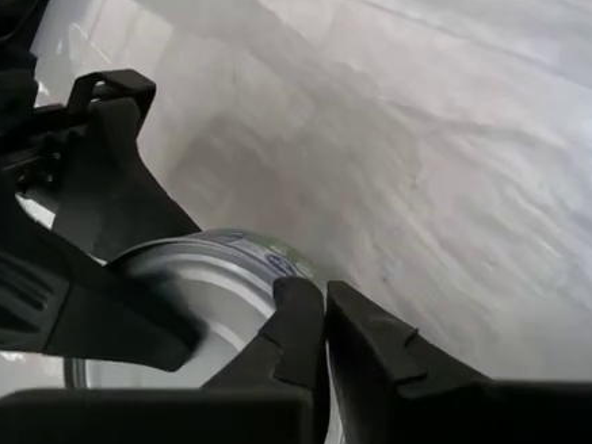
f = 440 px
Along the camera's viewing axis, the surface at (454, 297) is 4.9 in out.
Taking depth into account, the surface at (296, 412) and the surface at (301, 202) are 5.1 in apart.
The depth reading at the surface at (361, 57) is 6.1 in.
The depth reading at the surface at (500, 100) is 4.8 in.
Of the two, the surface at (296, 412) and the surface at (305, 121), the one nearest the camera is the surface at (296, 412).
